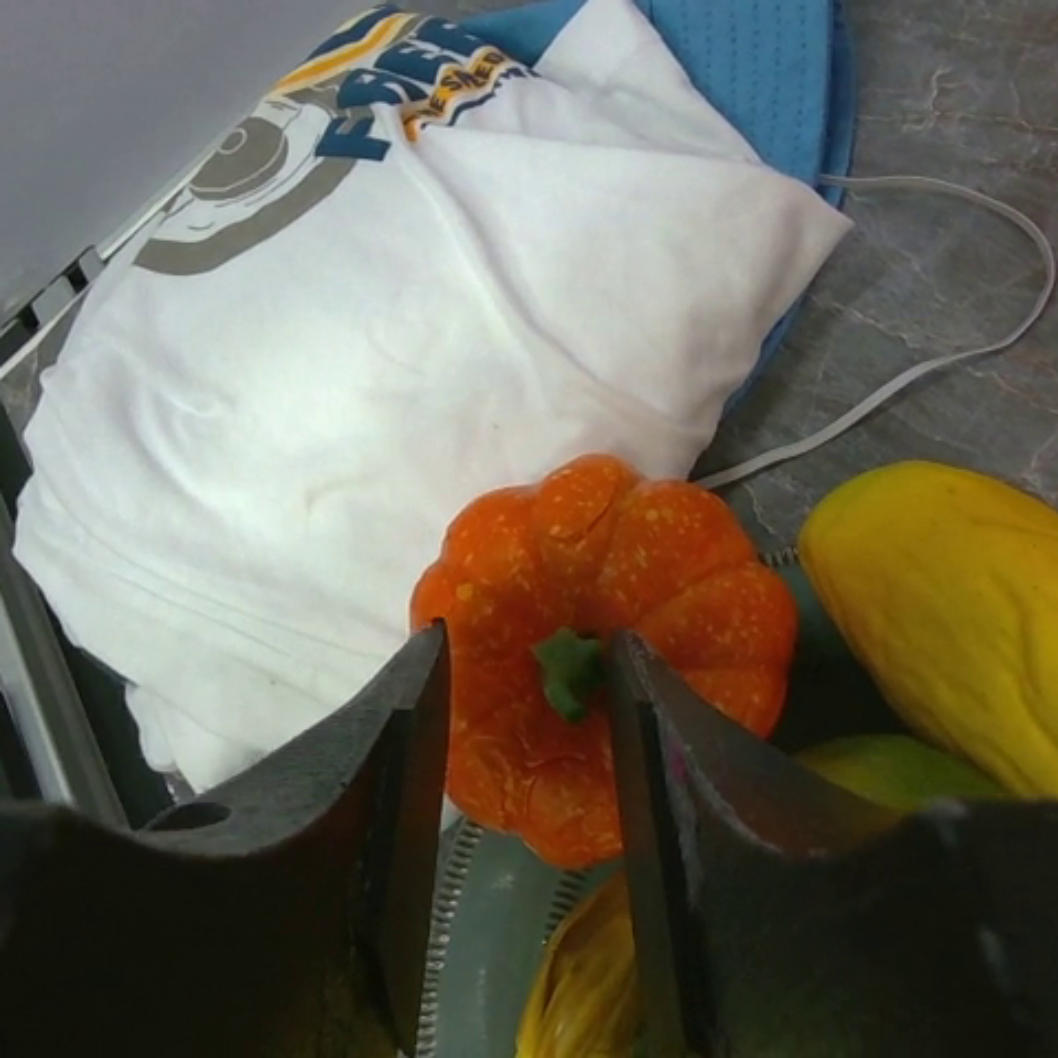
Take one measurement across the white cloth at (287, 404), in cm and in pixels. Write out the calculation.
Physical span ≈ 24.4 cm
Opposite edges: (36, 576), (716, 114)
Span in the image = √((716 − 36)² + (576 − 114)²) = 822 px
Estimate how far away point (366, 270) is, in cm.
23.4
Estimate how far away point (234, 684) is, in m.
0.228
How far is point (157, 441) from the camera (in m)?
0.245
